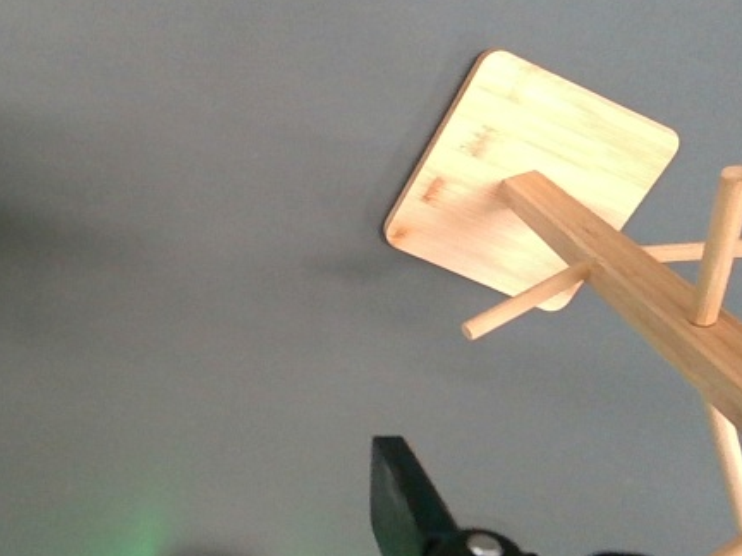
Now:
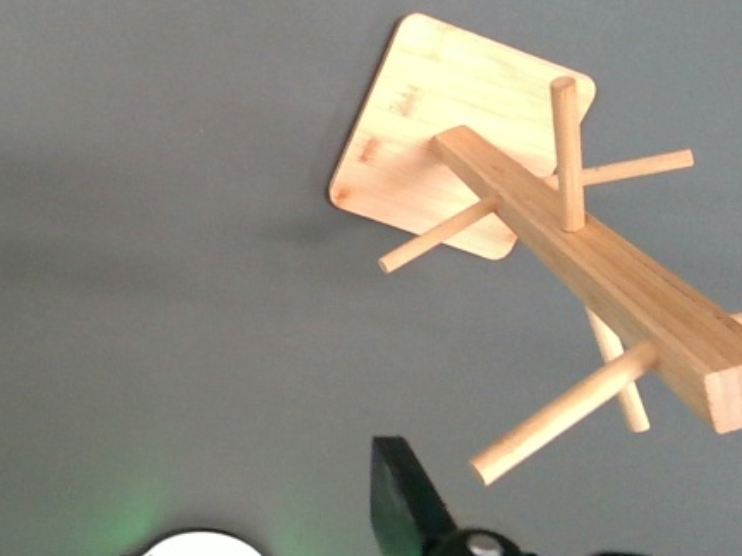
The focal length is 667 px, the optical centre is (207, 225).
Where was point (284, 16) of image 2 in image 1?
[357, 41]
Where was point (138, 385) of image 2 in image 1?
[159, 413]
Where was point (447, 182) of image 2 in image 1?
[511, 228]
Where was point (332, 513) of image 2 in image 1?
[348, 554]
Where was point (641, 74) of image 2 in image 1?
[726, 131]
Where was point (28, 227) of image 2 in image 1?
[58, 243]
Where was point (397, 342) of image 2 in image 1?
[437, 387]
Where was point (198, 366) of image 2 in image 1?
[225, 398]
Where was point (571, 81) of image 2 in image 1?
out of view
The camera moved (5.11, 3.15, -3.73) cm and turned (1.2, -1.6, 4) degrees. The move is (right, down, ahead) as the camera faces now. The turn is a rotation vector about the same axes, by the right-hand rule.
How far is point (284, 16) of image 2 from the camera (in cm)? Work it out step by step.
Same point in image 1: (357, 41)
Lens distortion: small
Without the rotation = (357, 41) rotated by (-1.2, 1.6, -4) degrees = (363, 44)
Parallax in x = 363 - 284 = 79 px
Pixels from centre = 363 - 207 = 156 px
Depth = (focal length * move right - pixels from centre * move ahead) / parallax = (667 * 5.11 - 156 * (-3.73)) / 79 = (3408.37 - (-581.88)) / 79 = 3990.25 / 79 = 50.5 cm
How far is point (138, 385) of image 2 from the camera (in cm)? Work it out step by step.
Same point in image 1: (159, 413)
Lens distortion: small
Without the rotation = (159, 413) rotated by (-1.2, 1.6, -4) degrees = (191, 430)
Parallax in x = 191 - 138 = 53 px
Pixels from centre = 191 - 207 = -16 px
Depth = (focal length * move right - pixels from centre * move ahead) / parallax = (667 * 5.11 - (-16) * (-3.73)) / 53 = (3408.37 - 59.68) / 53 = 3348.69 / 53 = 63.2 cm
